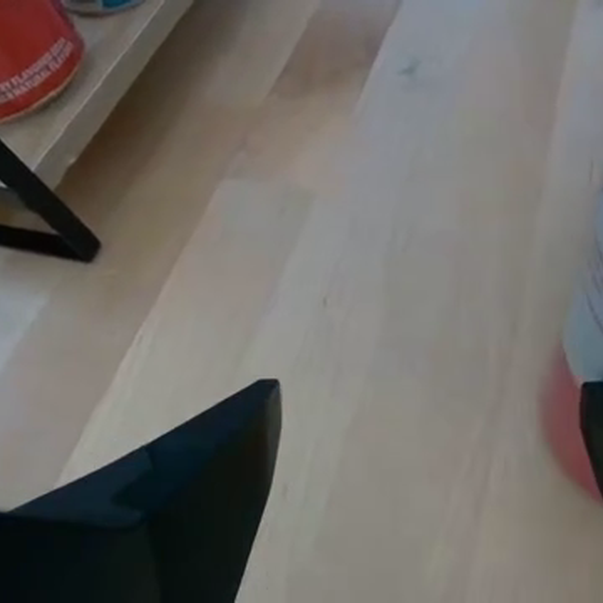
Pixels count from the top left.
Q: If the centre marker had to be moved to sit on the can at pixel (0, 47), should the marker go right or left?
1: right 2: left
A: 2
Q: As seen from the camera, a string stretched from the can at pixel (0, 47) to the gripper would run in which direction, left or right?
1: left 2: right
A: 2
